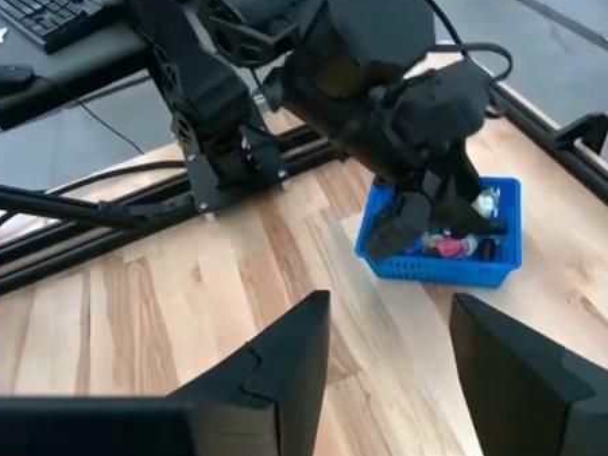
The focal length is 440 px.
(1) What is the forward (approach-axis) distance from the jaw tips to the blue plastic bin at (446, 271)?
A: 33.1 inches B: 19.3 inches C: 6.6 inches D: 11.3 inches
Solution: D
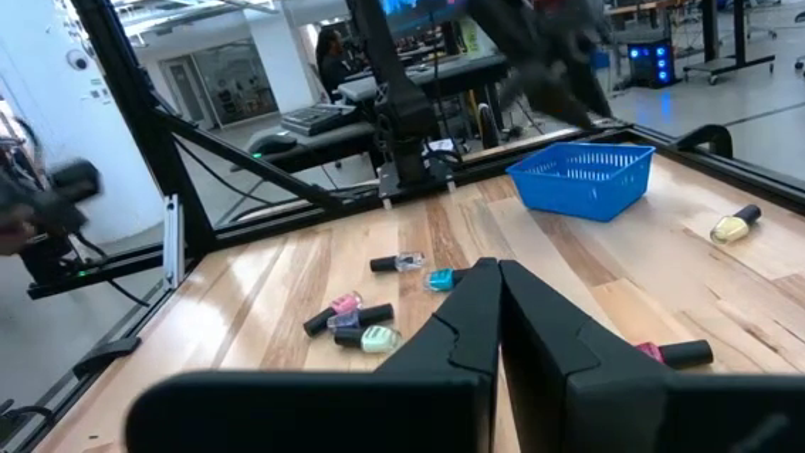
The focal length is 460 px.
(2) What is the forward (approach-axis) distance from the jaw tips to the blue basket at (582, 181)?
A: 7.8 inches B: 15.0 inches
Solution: B
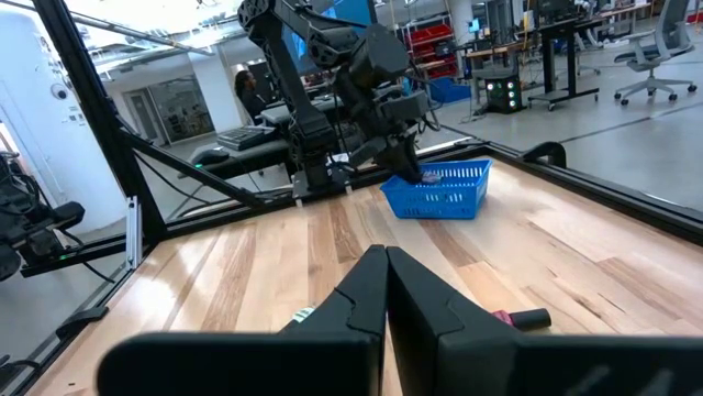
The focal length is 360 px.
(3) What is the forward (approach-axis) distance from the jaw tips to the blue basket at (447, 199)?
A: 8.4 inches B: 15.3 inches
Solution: B
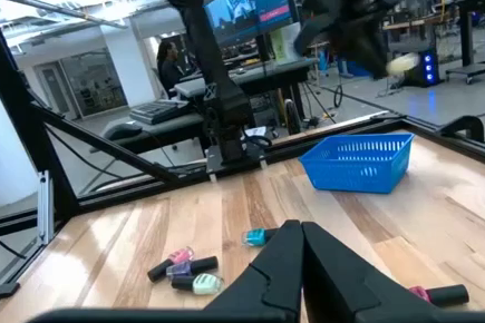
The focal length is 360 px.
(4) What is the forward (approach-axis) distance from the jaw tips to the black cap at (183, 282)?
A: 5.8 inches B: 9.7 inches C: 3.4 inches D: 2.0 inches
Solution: B
